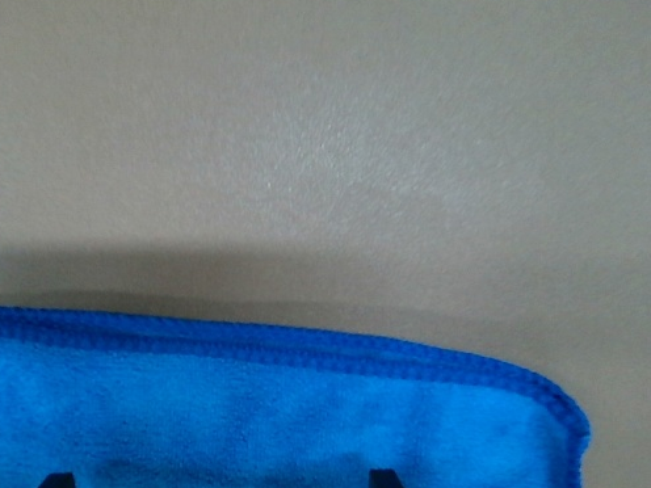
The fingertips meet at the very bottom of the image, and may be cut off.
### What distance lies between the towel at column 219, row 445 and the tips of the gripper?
1.4 cm

